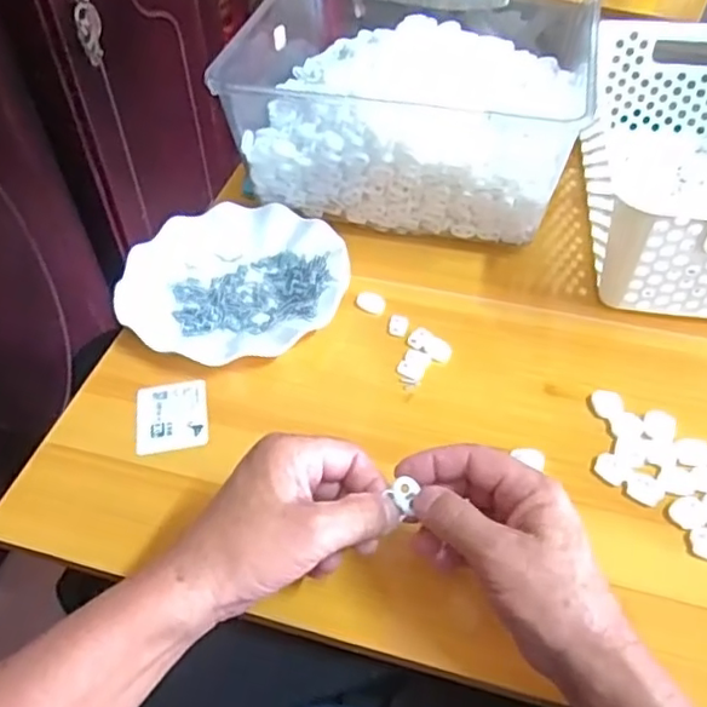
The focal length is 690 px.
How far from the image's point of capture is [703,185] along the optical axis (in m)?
0.659

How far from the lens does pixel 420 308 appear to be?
568mm

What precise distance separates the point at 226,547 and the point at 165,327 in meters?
0.251

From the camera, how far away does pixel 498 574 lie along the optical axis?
329 millimetres

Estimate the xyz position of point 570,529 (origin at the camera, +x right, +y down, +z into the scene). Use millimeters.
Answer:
(109, 88, 345)

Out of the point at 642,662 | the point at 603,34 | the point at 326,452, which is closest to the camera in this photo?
the point at 642,662

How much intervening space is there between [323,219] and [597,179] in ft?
0.890

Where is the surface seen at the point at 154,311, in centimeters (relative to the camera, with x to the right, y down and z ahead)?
(-16.0, -3.4, 55.4)

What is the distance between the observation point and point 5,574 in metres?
0.909

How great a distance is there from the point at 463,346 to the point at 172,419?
22.6 cm

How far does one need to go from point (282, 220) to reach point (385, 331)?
0.152 meters

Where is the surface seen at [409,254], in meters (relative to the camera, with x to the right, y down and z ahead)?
(0.050, -0.088, 0.614)

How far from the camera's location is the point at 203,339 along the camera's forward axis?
53.5 cm

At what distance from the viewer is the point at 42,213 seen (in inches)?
34.21

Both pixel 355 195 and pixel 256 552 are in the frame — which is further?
pixel 355 195

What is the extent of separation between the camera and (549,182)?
568 millimetres

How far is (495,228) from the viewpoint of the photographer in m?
0.593

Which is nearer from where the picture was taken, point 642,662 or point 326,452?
point 642,662

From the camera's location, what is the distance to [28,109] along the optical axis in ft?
2.607

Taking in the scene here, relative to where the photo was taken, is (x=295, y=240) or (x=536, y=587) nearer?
(x=536, y=587)

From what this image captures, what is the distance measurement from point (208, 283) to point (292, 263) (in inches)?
2.91

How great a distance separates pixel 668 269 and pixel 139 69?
29.56 inches

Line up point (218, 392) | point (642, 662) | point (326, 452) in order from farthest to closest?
1. point (218, 392)
2. point (326, 452)
3. point (642, 662)
